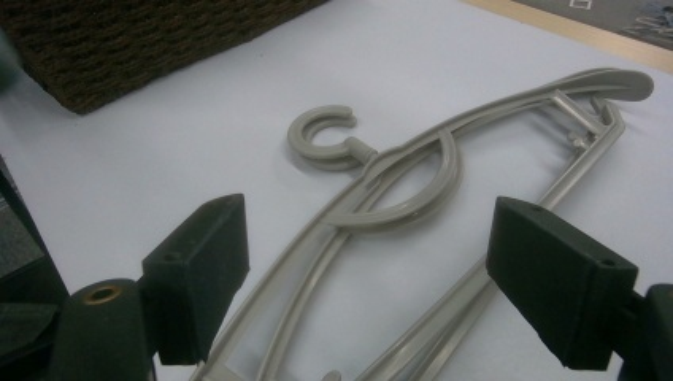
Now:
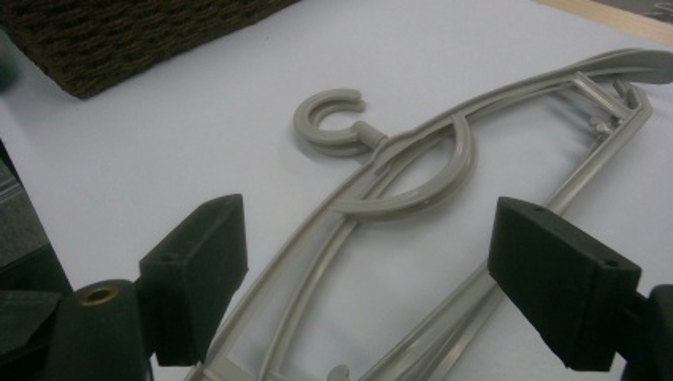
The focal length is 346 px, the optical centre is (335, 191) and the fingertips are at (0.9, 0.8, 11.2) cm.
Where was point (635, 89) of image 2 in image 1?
[610, 106]
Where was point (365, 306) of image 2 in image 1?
[357, 314]
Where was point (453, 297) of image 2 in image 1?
[440, 304]
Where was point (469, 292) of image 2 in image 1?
[455, 299]
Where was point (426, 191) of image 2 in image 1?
[415, 203]
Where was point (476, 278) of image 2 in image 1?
[463, 285]
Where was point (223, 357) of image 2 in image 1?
[221, 365]
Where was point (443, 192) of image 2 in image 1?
[431, 204]
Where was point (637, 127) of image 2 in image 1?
[611, 142]
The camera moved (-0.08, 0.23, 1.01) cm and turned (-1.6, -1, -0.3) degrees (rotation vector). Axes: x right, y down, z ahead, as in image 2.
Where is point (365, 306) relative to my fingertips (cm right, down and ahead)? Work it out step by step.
Match in image 1: (357, 314)
Lens distortion: small
Without the rotation = (357, 314) rotated by (1.6, 1, 0.3) degrees = (362, 303)
Parallax in x = 362 - 365 = -3 px, too small to triangulate
Depth by eye ≈ 18.6 cm
Right of the camera = (x - centre x) · depth / focal length = (365 - 335) · 18.6 / 346 = 1.6 cm
Down from the camera = (y - centre y) · depth / focal length = (306 - 191) · 18.6 / 346 = 6.2 cm
Offset = (right, down, depth) - fingertips = (1.6, 6.2, 18.6) - (0.9, 0.8, 11.2) = (0.7, 5.4, 7.4) cm
Between the fingers? no
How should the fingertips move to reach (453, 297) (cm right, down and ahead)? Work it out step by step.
Match in image 1: (440, 304)
Lens distortion: small
Without the rotation = (440, 304) rotated by (1.6, 1, 0.3) degrees = (445, 295)
Parallax in x = 445 - 453 = -8 px, too small to triangulate
Depth by eye ≈ 17.0 cm
Right of the camera = (x - centre x) · depth / focal length = (453 - 335) · 17.0 / 346 = 5.8 cm
Down from the camera = (y - centre y) · depth / focal length = (297 - 191) · 17.0 / 346 = 5.2 cm
Offset = (right, down, depth) - fingertips = (5.8, 5.2, 17.0) - (0.9, 0.8, 11.2) = (4.9, 4.4, 5.8) cm
Between the fingers? no
